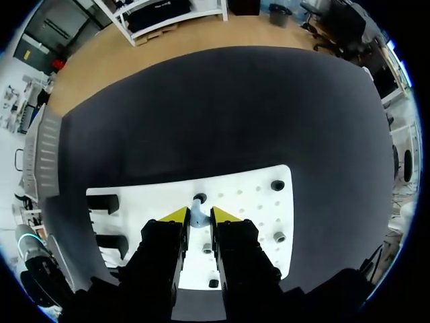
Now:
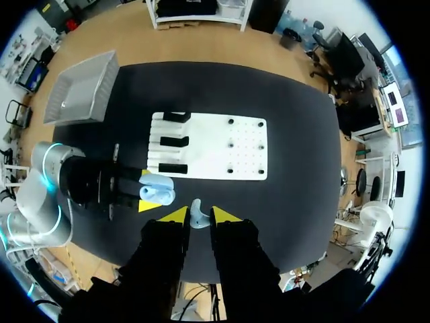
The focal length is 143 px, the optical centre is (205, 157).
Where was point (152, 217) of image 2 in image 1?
hidden
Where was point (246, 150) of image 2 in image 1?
hidden
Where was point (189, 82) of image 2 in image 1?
[118, 119]
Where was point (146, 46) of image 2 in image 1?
[128, 66]
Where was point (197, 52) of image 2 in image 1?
hidden
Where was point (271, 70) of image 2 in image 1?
hidden
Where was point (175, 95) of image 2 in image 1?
[104, 153]
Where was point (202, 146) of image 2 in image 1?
hidden
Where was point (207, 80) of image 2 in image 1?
[146, 103]
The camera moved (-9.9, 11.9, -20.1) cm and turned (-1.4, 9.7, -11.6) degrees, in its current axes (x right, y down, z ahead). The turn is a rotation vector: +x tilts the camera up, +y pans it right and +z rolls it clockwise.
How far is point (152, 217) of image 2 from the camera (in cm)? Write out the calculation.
Match in image 1: hidden, so can't triangulate
Estimated depth ≈ 31.7 cm
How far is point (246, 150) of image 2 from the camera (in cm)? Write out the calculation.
Match in image 1: hidden, so can't triangulate
Estimated depth ≈ 33.9 cm
